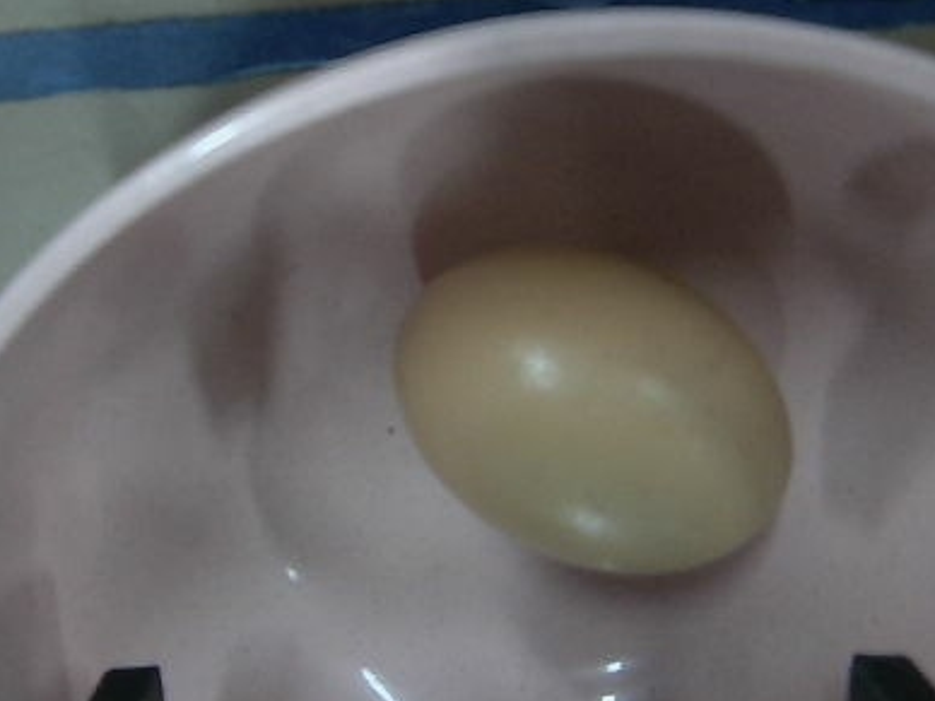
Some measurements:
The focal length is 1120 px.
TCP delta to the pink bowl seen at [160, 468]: 0.049 m left, 0.031 m up, 0.006 m forward.
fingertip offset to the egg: 0.010 m right, 0.045 m up, 0.011 m back.
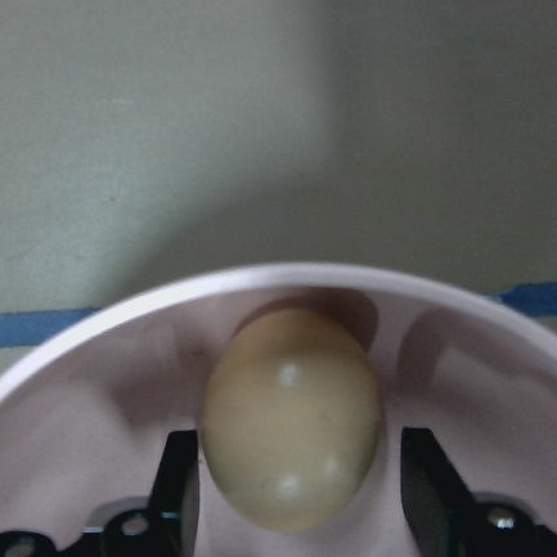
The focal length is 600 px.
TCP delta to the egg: 0.003 m left, 0.020 m up, 0.020 m back.
